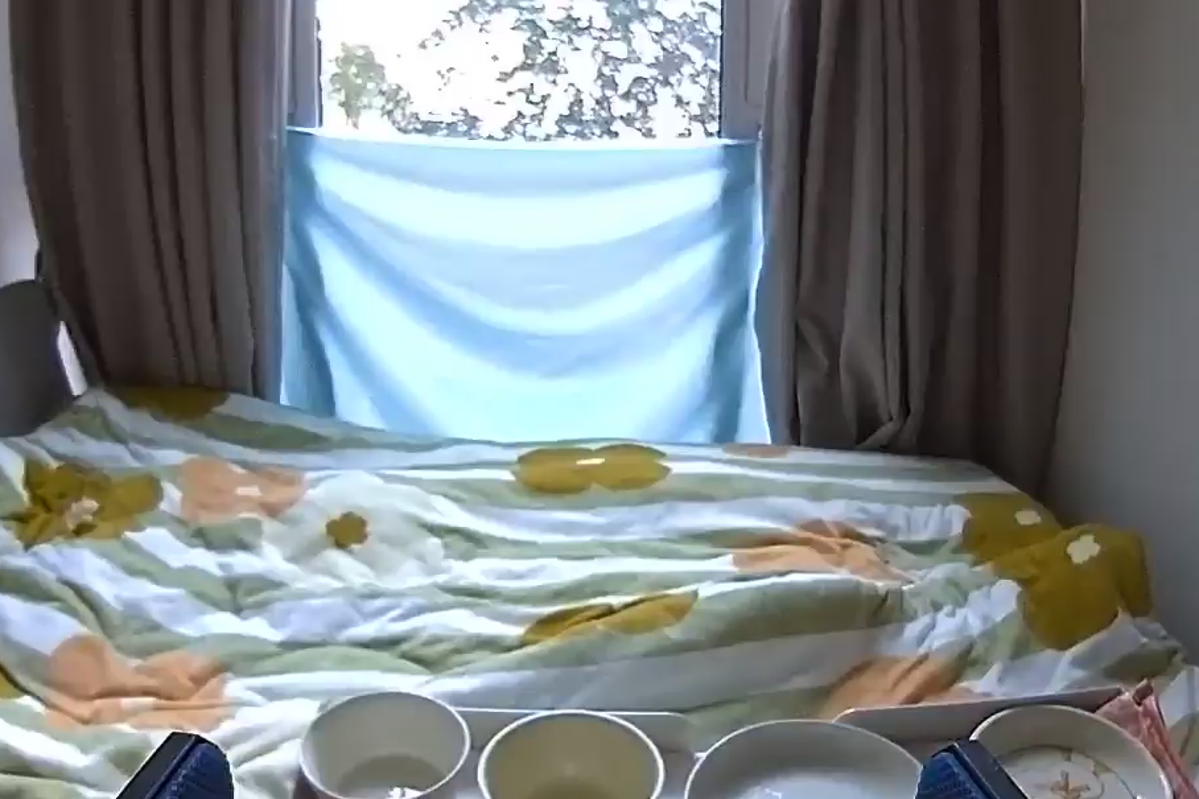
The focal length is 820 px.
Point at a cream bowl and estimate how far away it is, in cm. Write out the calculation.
Location: (575, 785)
Opposite edges: (482, 790), (662, 790)
Span in the image = 662 - 482 = 180 px
Real span ≈ 11.6 cm
Distance = focal length × real span / span in the image = 820 × 11.6 / 180 = 52.8 cm
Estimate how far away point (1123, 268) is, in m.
1.167
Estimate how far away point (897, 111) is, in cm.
125.1
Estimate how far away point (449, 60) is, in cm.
145.8
